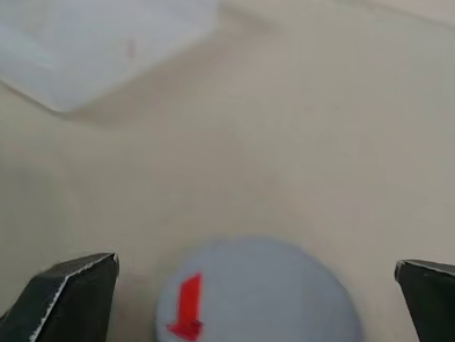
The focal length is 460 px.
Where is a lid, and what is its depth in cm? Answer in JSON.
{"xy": [258, 337], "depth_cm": 9.9}
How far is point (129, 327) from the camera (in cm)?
10.4
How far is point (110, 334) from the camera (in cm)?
10.2
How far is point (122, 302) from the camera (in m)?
0.108
